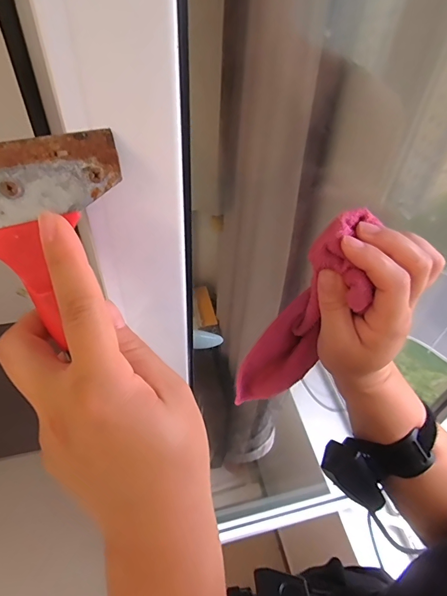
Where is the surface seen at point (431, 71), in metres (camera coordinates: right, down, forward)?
(0.425, -0.465, 0.790)

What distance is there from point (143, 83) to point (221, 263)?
47.24 inches

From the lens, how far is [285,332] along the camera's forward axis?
0.317m

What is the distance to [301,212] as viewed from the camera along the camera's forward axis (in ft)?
2.869

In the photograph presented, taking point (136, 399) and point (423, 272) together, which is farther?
point (423, 272)

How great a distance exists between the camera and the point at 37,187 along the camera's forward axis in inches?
6.70

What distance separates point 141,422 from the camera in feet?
0.514

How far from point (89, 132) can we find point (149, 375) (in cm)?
11.1

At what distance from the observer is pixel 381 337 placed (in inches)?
10.52

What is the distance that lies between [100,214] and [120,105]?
0.188 ft

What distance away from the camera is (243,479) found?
1.516 m

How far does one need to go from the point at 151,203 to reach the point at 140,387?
0.096m

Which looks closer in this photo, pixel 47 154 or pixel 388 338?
pixel 47 154

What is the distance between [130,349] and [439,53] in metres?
0.924

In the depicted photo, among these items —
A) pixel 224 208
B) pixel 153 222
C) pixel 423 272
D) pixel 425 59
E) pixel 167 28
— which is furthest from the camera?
pixel 224 208

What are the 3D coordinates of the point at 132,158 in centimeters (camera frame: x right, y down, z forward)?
(-4.3, -6.6, 18.2)

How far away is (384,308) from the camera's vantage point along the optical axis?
0.254 meters

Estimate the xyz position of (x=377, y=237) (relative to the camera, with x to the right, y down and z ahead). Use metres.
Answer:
(0.099, -0.039, 0.246)

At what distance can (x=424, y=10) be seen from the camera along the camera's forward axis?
2.337ft

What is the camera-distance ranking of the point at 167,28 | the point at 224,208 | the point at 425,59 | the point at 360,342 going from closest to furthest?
the point at 167,28 → the point at 360,342 → the point at 425,59 → the point at 224,208

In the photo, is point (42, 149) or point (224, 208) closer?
point (42, 149)

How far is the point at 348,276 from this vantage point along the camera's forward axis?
0.255m

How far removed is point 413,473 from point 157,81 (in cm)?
35.0
